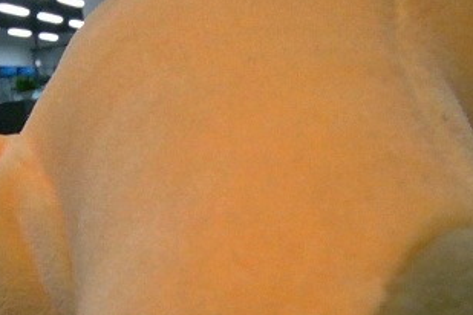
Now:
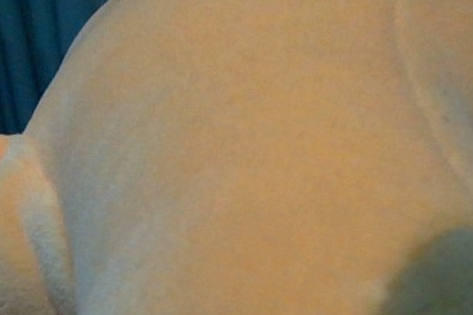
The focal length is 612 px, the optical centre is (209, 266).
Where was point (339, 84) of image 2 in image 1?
moved
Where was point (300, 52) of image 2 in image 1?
moved
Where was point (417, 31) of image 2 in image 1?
moved
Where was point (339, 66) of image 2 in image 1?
moved
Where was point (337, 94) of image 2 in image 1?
moved
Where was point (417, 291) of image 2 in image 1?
on the gripper
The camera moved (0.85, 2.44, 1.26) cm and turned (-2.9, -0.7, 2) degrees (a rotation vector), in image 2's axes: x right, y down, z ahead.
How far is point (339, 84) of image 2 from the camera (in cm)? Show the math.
Match in image 1: it moved, so can't triangulate
Depth ~ 7.6 cm
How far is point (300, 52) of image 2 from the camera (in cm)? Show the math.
Match in image 1: it moved, so can't triangulate
Depth ~ 8.1 cm
